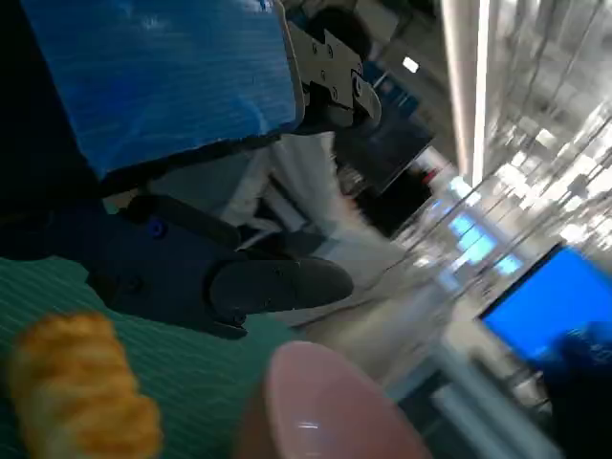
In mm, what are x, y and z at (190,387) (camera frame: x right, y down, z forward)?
(-102, 139, 332)

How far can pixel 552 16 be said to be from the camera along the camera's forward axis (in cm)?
351.4

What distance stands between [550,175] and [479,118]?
116.2 cm

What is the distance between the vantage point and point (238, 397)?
0.371 m

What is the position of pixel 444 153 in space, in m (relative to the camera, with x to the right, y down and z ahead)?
(1.883, -1.060, 5.050)

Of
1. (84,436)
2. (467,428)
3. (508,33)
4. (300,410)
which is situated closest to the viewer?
(84,436)

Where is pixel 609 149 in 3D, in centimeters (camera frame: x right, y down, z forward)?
(345.7, -93.3, 421.0)

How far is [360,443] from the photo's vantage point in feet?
1.153

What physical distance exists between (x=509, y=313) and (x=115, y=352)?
1090mm

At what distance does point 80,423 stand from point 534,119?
5704 mm

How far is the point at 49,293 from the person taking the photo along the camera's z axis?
291 millimetres

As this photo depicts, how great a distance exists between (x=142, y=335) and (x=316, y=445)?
18.7cm

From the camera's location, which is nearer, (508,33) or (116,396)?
(116,396)

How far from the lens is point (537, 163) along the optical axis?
485.6 centimetres

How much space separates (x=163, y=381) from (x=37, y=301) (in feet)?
0.377

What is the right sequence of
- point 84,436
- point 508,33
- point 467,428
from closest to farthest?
point 84,436
point 467,428
point 508,33

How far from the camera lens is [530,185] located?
4.851 metres

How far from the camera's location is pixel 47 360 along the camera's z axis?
226 millimetres

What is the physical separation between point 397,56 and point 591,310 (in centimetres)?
400.4

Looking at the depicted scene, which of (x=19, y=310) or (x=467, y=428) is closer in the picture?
(x=19, y=310)

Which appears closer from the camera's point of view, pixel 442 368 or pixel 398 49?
pixel 442 368

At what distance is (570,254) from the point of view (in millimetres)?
1023

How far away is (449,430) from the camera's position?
1.058 metres
